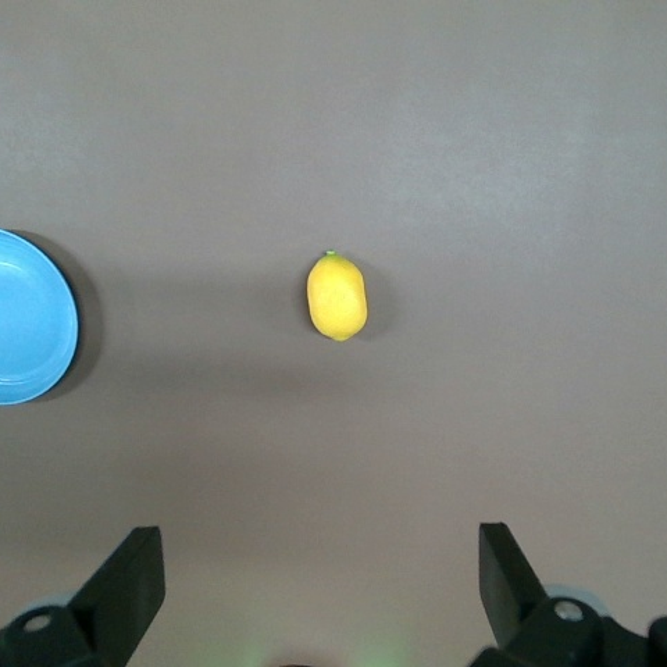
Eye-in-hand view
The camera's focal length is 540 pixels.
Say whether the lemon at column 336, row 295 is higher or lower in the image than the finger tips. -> higher
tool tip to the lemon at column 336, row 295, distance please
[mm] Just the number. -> 385
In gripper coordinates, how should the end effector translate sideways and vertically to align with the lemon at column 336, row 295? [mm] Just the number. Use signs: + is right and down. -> -6, -56
